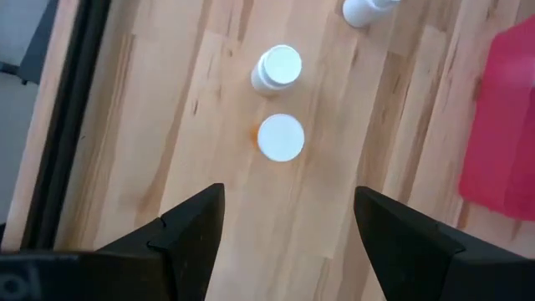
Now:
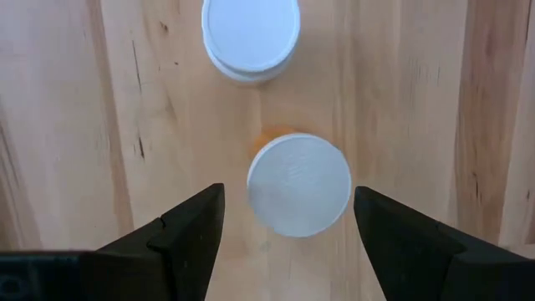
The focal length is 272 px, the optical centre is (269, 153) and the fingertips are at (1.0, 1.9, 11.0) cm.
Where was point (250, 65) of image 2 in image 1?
[277, 80]
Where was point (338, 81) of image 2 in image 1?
[308, 107]
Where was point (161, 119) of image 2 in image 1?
[213, 95]
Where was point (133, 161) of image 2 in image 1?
[189, 112]
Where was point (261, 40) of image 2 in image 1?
[284, 72]
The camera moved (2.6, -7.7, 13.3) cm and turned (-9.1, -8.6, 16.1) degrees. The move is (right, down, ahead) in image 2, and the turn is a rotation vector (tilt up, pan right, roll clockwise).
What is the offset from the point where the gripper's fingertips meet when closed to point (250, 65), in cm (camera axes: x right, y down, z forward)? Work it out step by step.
In image 1: (277, 80)
Lens distortion: small
Corrected for the turn = (277, 80) rotated by (9.1, 8.6, -16.1) degrees = (291, 25)
Parallax in x = 291 - 250 = 41 px
Pixels from centre = 291 - 269 = 22 px
Depth = (focal length × move right - pixels from centre × move ahead) / parallax = (272 × 2.6 - 22 × 13.3) / 41 = (707.2 - 292.6) / 41 = 414.6 / 41 = 10.1 cm
Right of the camera = (x - centre x) × depth / focal length = (250 - 269) × 10.1 / 272 = -0.7 cm
Down from the camera = (y - centre y) × depth / focal length = (65 - 153) × 10.1 / 272 = -3.3 cm
Offset = (right, down, depth) - fingertips = (-0.7, -3.3, 10.1) - (1.0, 1.9, 11.0) = (-1.7, -5.2, -0.9) cm
If I closed now, would that point be between the fingertips? no
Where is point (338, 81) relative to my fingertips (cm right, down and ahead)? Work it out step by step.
In image 1: (308, 107)
Lens distortion: small
Corrected for the turn = (308, 107) rotated by (9.1, 8.6, -16.1) degrees = (331, 43)
Parallax in y = 43 - 81 = -38 px
Pixels from centre = 43 - 153 = -110 px
Depth = (focal length × move down - pixels from centre × move ahead) / parallax = (272 × (-7.7) - (-110) × 13.3) / (-38) = (-2094.4 - (-1463)) / (-38) = -631.4 / (-38) = 16.6 cm
Right of the camera = (x - centre x) × depth / focal length = (338 - 269) × 16.6 / 272 = 4.2 cm
Down from the camera = (y - centre y) × depth / focal length = (81 - 153) × 16.6 / 272 = -4.4 cm
Offset = (right, down, depth) - fingertips = (4.2, -4.4, 16.6) - (1.0, 1.9, 11.0) = (3.2, -6.3, 5.6) cm
If I closed now, would that point be between the fingertips? no
